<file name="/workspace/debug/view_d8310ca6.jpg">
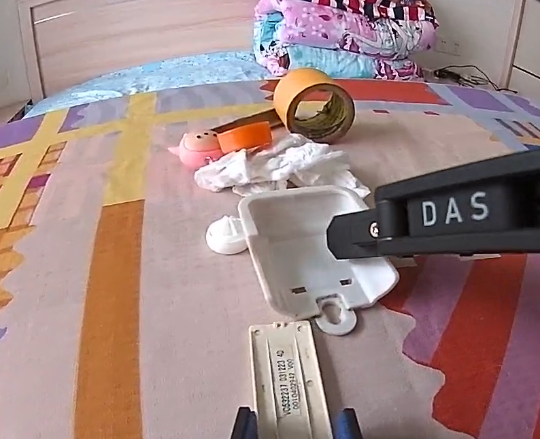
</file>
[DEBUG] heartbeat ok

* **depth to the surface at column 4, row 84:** 1.642 meters
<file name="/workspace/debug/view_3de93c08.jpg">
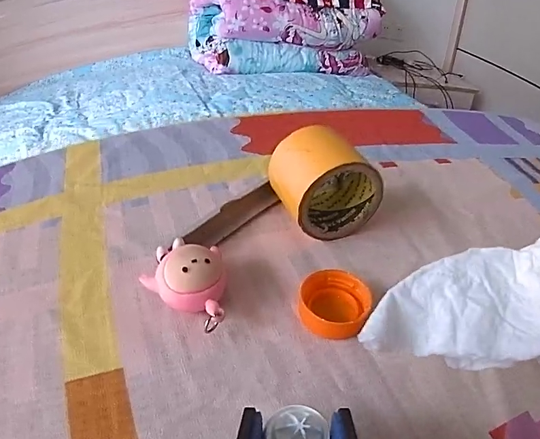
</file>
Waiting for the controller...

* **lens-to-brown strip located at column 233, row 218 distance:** 0.216 meters
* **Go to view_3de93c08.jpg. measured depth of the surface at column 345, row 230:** 0.217 meters
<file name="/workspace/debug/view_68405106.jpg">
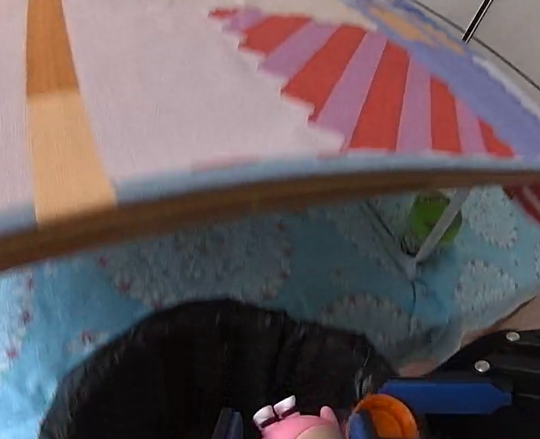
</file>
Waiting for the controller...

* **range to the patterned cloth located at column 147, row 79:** 0.188 meters
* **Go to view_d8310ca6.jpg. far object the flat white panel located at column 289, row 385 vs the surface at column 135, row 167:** the surface at column 135, row 167
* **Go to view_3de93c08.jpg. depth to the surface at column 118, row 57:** 1.620 meters
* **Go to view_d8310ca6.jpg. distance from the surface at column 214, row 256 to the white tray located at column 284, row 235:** 0.034 meters
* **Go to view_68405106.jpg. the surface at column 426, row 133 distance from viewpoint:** 0.232 meters
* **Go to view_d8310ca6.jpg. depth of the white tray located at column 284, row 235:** 0.183 meters
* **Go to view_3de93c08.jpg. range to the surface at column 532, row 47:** 1.588 meters
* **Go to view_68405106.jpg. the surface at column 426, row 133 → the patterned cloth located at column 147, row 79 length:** 0.155 meters
